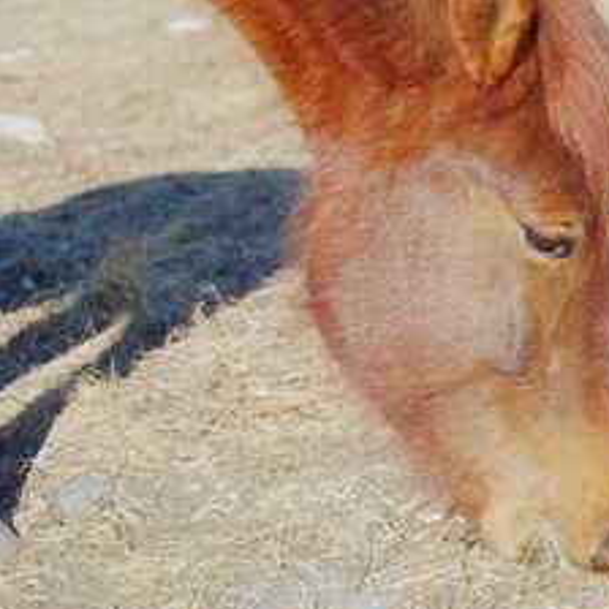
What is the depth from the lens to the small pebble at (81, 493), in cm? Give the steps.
Edges: (53, 510), (109, 482)
Physical size parallel to the image plane ≈ 20.0 cm
Apparent size = √((109 − 53)² + (510 − 482)²) = 63 px
Focal length ≈ 1290 px
Depth = focal length × physical size / apparent size = 1290 × 20.0 / 63 = 409.5 cm
